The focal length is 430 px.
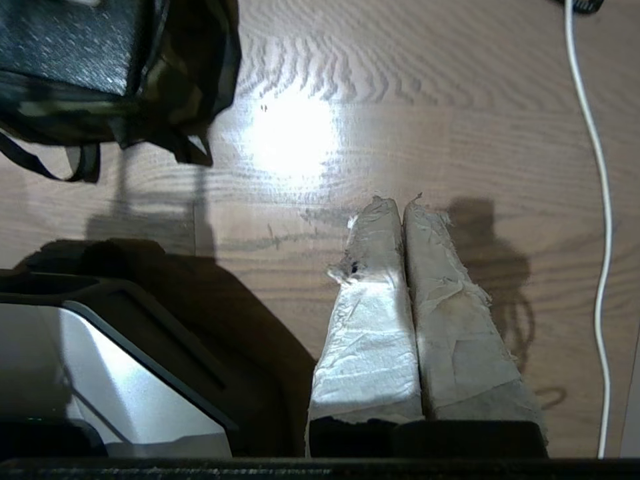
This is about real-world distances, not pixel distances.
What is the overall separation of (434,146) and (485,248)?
146 millimetres

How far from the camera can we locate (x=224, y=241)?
57.7 centimetres

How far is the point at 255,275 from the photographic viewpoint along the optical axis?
22.80 inches

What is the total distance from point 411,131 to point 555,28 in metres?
0.210

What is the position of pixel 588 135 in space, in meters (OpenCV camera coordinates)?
(0.332, -0.130, 0.502)

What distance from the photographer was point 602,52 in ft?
1.595

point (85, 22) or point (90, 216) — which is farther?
point (90, 216)

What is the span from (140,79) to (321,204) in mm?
241

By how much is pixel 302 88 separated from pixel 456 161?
0.691 ft

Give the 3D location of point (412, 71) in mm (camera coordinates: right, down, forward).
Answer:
(113, -205, 516)

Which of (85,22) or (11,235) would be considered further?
(11,235)

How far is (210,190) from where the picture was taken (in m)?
0.569

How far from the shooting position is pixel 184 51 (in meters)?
0.448

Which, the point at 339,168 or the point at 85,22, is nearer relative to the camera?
the point at 85,22

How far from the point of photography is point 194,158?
1.854ft

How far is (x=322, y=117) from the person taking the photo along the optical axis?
0.538m

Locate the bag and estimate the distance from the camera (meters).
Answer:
(188, 74), 0.462 meters

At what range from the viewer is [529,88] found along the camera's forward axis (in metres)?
0.503
